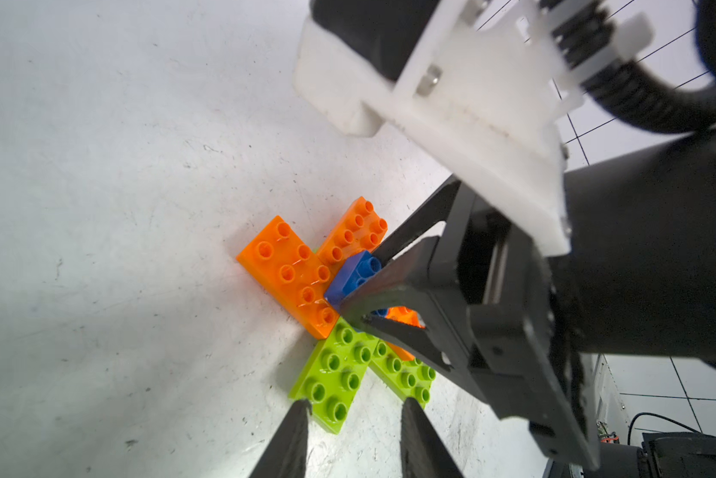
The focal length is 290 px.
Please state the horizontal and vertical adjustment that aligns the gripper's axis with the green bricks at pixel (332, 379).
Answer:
0.4cm left and 4.0cm down
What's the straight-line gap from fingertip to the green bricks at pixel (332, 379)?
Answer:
5.9cm
